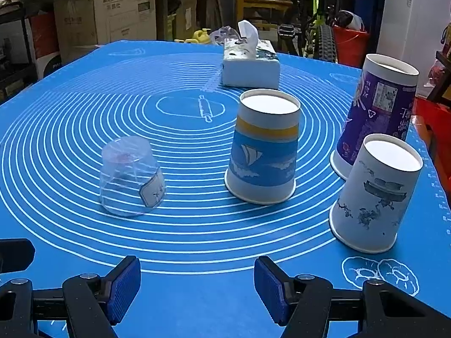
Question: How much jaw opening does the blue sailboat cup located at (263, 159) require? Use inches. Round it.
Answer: 2 in

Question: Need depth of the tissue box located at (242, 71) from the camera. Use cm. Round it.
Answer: 47 cm

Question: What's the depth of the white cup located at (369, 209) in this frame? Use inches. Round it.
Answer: 9 in

